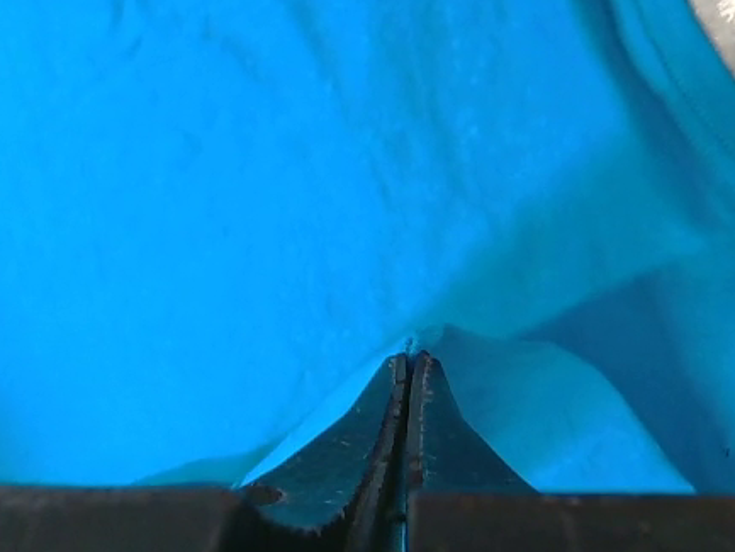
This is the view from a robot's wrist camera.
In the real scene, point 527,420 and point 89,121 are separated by 10.5 in, point to point.
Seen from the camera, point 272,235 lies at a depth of 11.9 in.
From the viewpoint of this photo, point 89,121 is 14.0 in away.
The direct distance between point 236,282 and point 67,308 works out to 4.9 in.
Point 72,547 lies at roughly 1.3 in from the camera.
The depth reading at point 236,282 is 12.5 in.
